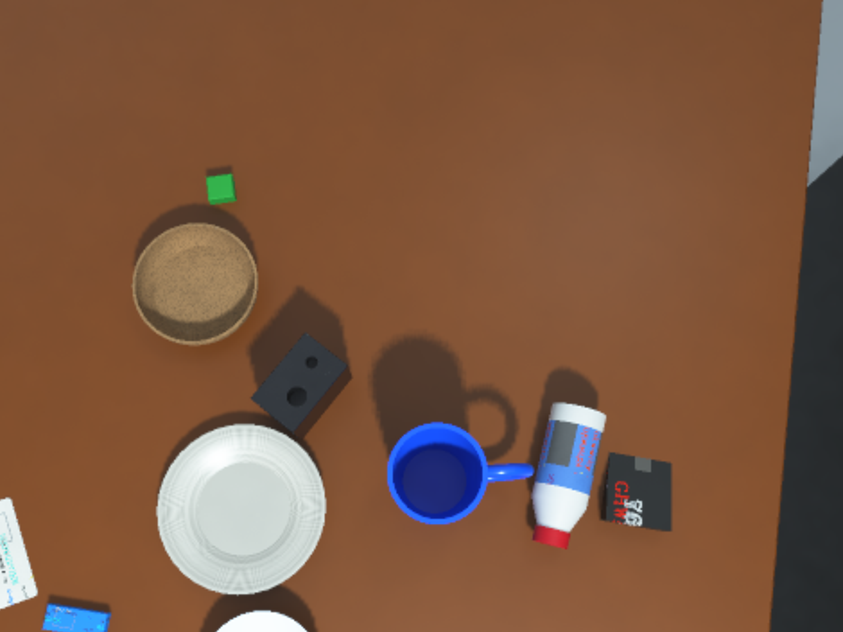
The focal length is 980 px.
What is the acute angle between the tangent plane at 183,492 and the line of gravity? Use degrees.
approximately 68 deg
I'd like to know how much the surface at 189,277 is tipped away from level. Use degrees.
approximately 0 deg
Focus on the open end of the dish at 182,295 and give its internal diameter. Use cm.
approximately 10.2 cm
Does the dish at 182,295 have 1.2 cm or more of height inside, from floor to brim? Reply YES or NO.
YES
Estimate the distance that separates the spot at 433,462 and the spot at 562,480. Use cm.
approximately 11.5 cm
